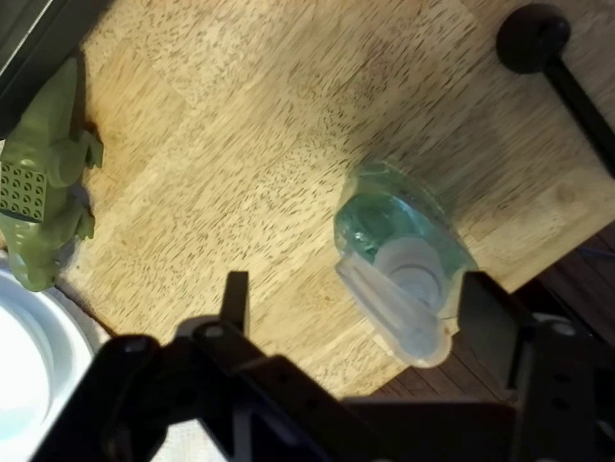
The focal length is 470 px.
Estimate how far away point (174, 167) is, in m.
0.32
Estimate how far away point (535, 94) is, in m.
0.27
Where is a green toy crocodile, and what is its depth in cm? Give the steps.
Location: (49, 151)
Opposite edges: (36, 290), (61, 66)
Apparent span = sqrt((61 - 36)**2 + (290 - 66)**2) = 225 px
True span ~ 15.1 cm
Distance from the camera = focal length * true span / apparent span = 470 * 15.1 / 225 = 31.5 cm
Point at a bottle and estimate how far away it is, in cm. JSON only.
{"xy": [401, 267], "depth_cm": 17.5}
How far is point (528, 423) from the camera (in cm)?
7.8
